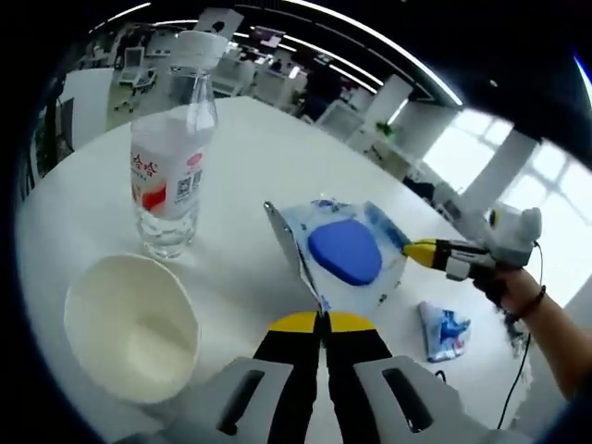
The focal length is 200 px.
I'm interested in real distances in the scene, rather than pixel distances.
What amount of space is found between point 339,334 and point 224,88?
2884 millimetres

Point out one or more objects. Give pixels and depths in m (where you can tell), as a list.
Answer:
- wipes pack (347, 254): 0.178 m
- white desk (83, 203)

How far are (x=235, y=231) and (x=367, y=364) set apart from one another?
194 mm

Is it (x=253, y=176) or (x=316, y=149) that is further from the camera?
(x=316, y=149)

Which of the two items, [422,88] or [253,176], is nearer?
[253,176]

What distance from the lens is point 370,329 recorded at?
3.18 inches

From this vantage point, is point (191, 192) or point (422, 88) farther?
point (422, 88)

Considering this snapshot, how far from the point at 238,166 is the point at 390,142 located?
11.319ft

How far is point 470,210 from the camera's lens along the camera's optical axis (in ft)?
7.459

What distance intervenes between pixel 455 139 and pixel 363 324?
4462mm

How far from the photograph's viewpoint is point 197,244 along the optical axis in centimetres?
17.2

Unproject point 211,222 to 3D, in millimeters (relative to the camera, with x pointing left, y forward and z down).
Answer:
(117, 199, -7)

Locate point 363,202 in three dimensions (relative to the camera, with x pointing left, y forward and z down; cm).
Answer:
(-11.6, 46.1, -6.3)

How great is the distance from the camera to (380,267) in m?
0.199

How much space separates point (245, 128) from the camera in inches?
17.04

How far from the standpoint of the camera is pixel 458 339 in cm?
26.0

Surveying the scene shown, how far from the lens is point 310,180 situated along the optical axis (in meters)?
0.391

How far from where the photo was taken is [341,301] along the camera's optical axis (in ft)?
0.459
